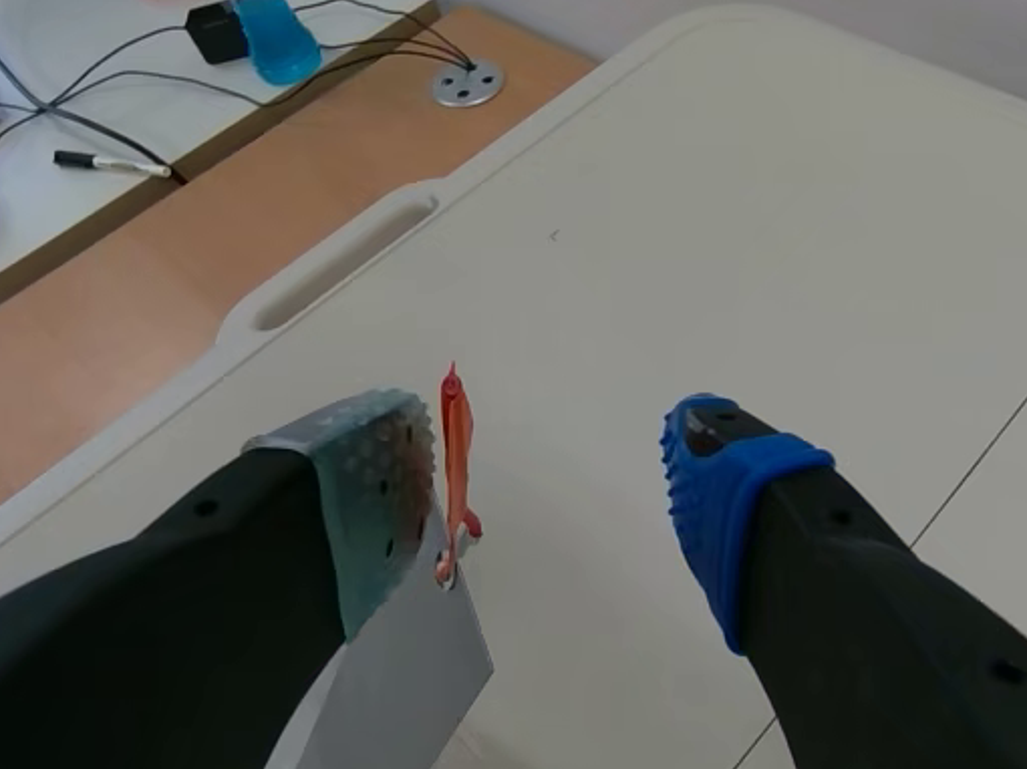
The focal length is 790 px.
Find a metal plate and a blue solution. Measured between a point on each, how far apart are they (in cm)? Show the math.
Metal plate: pixel (456, 87), depth ≈ 78.1 cm
Blue solution: pixel (280, 45), depth ≈ 78.9 cm
Offset in the image plane ≈ 18.6 cm
Depth offset = 78.9 - 78.1 = 0.8 cm
Straight-line distance = sqrt(offset in the image plane^2 + depth offset^2) = sqrt(18.6^2 + 0.8^2) = 18.6 cm
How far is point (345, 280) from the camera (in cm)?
35.5
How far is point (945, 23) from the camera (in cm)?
51.2
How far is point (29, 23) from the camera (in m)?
0.919
